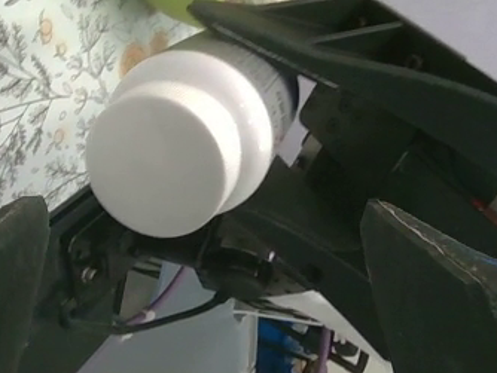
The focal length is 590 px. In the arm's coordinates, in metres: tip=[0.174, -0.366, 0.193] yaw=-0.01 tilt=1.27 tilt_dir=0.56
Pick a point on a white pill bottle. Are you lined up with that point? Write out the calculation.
White pill bottle: at (186, 135)
Spot straight below the gripper: (193, 213)
Error right in the image ≈ -0.002 m
Error up in the image ≈ 0.021 m
Image right, in the arm's axes = (cos(yaw), sin(yaw)) = (cos(-0.01), sin(-0.01)) = (1.000, -0.010)
Image up, in the arm's axes = (-sin(yaw), cos(yaw)) = (0.010, 1.000)
Move = error right * image right + error up * image up = -0.002 * (1.000, -0.010) + 0.021 * (0.010, 1.000) = (-0.002, 0.021) m
Goal = tip + move = (0.174, -0.366) + (-0.002, 0.021) = (0.172, -0.345) m
Distance to move = sqrt((-0.002)^2 + 0.021^2) = 0.021 m
Lined up (within 0.02 m)? 0.021 >= 0.02, so no
